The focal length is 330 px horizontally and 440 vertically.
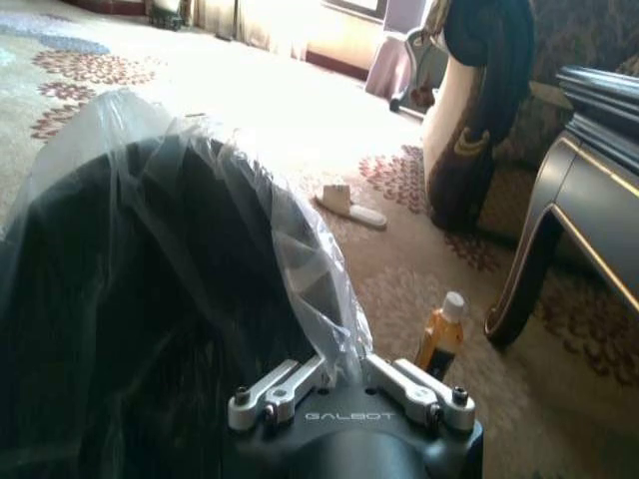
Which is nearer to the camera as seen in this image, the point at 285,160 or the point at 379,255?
the point at 379,255

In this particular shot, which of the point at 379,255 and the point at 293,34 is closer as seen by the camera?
the point at 379,255

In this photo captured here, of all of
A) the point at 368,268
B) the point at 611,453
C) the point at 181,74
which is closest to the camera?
the point at 611,453

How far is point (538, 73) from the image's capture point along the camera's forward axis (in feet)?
4.76

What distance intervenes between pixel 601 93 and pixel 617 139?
7.2 centimetres

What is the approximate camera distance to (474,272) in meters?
1.08

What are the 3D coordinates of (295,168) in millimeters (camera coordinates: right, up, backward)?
(-116, 252, -1400)

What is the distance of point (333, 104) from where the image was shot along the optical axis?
2422 millimetres

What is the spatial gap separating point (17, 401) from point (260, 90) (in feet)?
7.44

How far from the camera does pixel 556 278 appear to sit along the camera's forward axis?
1.19 m

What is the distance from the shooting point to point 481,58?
1083 millimetres

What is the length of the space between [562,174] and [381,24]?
3.13 m

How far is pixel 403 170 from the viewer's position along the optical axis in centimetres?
168.3

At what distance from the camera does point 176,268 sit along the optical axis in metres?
0.20

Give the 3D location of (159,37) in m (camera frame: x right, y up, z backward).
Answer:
(-1.455, 1.403, -2.903)

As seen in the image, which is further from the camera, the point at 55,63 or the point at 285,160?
the point at 55,63

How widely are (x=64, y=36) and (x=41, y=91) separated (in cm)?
110.7

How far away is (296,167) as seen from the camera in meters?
1.42

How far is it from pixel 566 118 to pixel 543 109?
0.220 ft

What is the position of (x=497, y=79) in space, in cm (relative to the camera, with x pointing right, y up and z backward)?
(58.1, 41.5, -107.4)

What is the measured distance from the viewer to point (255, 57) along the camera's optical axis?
3223mm

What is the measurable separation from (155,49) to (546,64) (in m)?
2.57

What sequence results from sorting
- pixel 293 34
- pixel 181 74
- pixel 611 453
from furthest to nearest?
1. pixel 293 34
2. pixel 181 74
3. pixel 611 453
